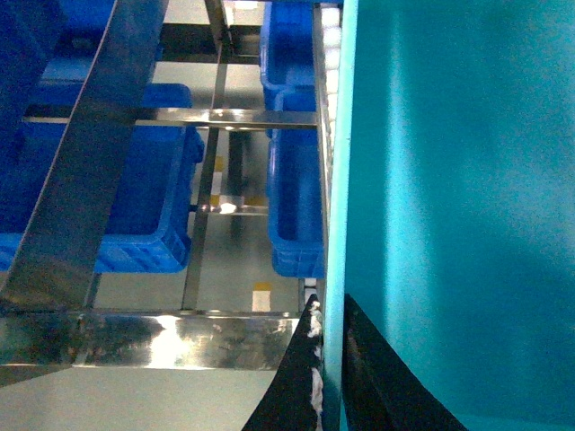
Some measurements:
How far is point 22,245 beyond point 295,414 as seen from the camera?
(A) 17.7 cm
(B) 11.4 cm
(A)
Which of point 460,411 or the bin at 449,180 is the shorter distance from the camera?
(A) the bin at 449,180
(B) point 460,411
(B)
Depth of point 366,282 from the viewer?
(A) 16.8 cm
(B) 25.9 cm
(A)
If you measured from the camera, would point 30,46 or point 517,48 be closer?
(A) point 30,46
(B) point 517,48
(B)
Does point 347,116 sit beyond the 13 cm mark from the camera?
(A) No
(B) Yes
(A)
